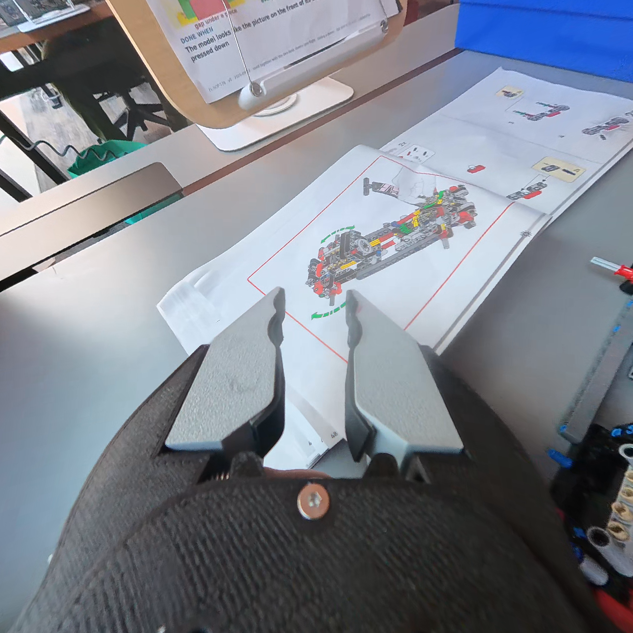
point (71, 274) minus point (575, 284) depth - 0.082 m.
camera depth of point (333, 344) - 0.187 m.
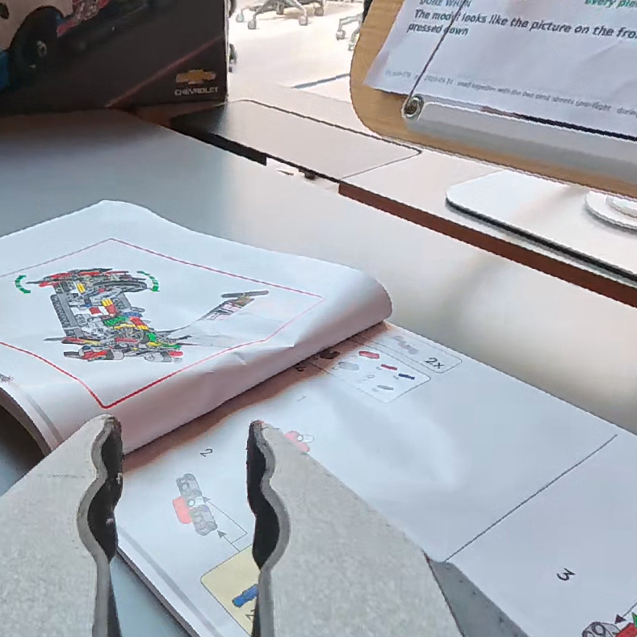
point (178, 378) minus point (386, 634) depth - 0.196 m.
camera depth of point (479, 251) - 0.445 m.
